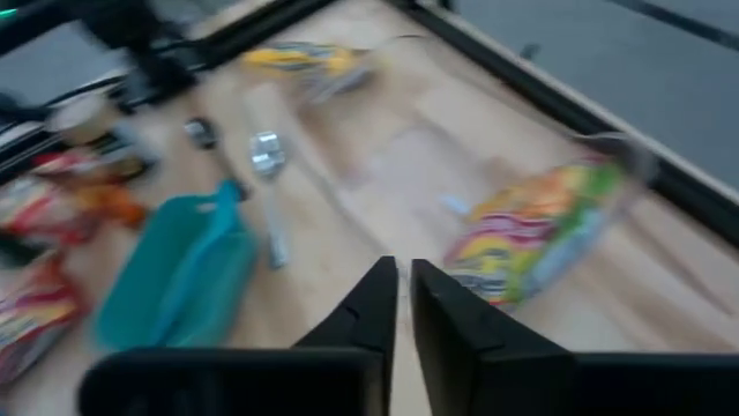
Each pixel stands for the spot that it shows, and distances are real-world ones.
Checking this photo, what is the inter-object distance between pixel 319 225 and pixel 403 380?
174 mm

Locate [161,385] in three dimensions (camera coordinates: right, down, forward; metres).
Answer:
(-0.019, 0.016, 0.034)

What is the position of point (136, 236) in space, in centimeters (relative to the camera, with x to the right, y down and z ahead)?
(-28.3, 3.2, 45.0)

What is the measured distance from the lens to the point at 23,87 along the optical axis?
2484mm

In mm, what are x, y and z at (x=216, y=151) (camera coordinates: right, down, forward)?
(-206, -77, 500)

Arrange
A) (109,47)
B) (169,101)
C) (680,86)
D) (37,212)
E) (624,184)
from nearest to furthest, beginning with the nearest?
1. (624,184)
2. (37,212)
3. (109,47)
4. (169,101)
5. (680,86)

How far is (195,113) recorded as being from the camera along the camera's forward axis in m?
0.56

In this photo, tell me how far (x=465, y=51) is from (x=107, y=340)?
1.616 feet

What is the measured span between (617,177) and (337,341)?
22.5cm

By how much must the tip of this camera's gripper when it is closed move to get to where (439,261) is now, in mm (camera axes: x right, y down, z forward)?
(53, 29, 233)

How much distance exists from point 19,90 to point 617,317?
11.352ft

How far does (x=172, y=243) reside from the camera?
393mm

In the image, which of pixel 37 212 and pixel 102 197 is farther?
pixel 37 212

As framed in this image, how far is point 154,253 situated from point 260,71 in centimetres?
33.3

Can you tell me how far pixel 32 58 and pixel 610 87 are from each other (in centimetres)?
360.1

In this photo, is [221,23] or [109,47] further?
[221,23]

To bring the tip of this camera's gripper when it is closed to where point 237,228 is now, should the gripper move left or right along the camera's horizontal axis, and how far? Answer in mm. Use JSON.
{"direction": "left", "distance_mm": 136}

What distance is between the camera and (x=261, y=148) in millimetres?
454

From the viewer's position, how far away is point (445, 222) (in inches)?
14.22

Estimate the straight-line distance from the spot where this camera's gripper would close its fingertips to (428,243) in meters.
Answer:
0.25

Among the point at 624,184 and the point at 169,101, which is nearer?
the point at 624,184

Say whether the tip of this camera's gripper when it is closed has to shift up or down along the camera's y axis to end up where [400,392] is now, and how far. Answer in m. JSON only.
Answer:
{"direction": "down", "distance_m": 0.124}

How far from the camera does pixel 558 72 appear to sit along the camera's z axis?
1.59m

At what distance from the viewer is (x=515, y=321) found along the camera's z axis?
0.220ft

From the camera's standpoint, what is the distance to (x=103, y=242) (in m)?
0.46

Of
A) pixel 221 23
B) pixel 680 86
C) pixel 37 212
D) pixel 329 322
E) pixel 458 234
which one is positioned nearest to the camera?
pixel 329 322

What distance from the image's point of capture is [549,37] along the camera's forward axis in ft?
5.67
